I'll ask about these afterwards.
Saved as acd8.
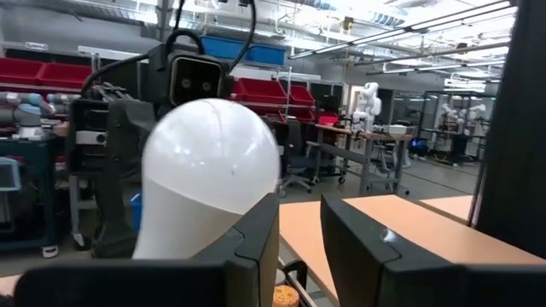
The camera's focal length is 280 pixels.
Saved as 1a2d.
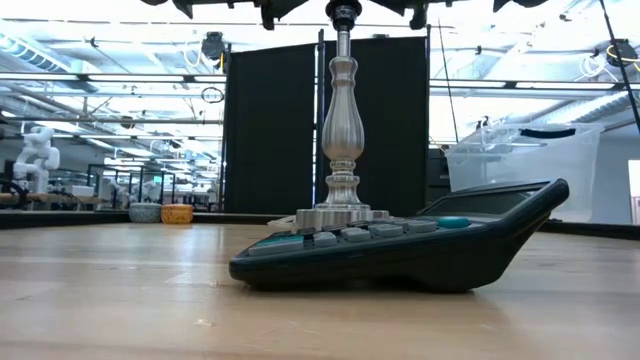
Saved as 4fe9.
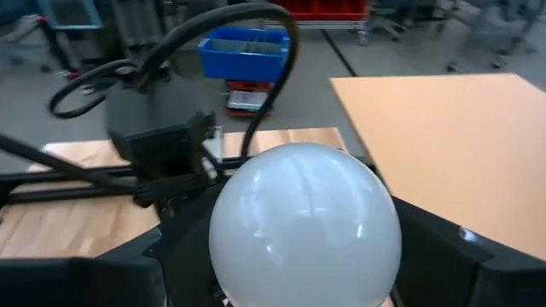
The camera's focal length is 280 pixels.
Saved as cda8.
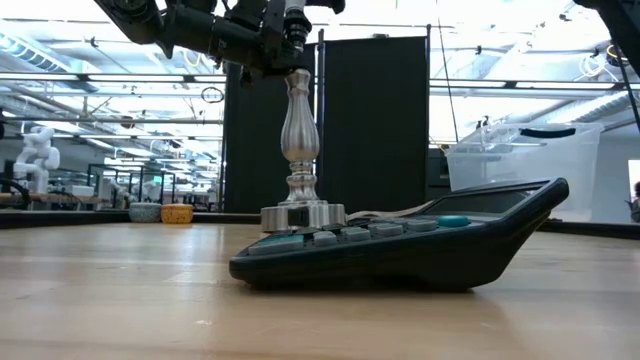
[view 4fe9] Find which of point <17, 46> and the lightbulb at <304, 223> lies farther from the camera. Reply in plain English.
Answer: Point <17, 46>, by depth.
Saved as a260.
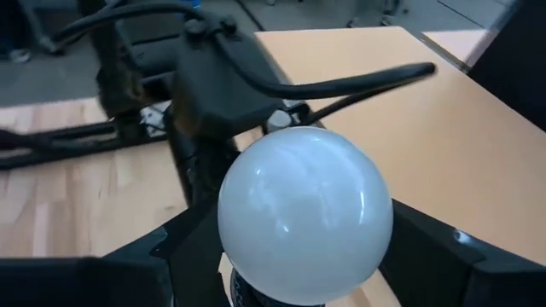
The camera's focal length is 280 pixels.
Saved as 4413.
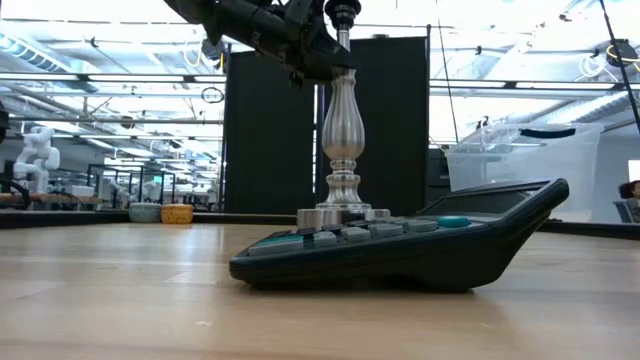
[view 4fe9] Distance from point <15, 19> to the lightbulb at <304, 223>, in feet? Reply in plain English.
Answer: The distance is about 10.9 ft.
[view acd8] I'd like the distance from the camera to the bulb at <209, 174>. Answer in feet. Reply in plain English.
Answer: It's about 0.3 ft away.
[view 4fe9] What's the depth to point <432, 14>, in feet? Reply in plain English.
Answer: Roughly 11.5 ft.
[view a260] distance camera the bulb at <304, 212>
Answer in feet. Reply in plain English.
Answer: Approximately 0.3 ft.
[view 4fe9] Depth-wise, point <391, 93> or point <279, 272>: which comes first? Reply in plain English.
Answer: That would be point <279, 272>.
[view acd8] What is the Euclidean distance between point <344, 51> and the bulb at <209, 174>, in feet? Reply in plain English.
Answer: approx 18.7 ft
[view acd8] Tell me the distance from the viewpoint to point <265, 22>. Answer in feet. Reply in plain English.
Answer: The camera is 14.4 ft from point <265, 22>.
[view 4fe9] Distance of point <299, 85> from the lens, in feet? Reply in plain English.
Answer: It's 8.3 ft away.
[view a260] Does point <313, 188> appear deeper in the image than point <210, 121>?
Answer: No.
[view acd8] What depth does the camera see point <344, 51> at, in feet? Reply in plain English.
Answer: The depth is 17.3 ft.
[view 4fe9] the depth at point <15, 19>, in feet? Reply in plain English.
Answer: Roughly 7.5 ft.
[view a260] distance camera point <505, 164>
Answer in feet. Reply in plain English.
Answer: Point <505, 164> sits about 2.4 ft away.
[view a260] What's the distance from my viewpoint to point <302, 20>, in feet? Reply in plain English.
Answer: I'd say 10.2 ft.
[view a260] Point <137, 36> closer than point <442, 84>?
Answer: Yes.
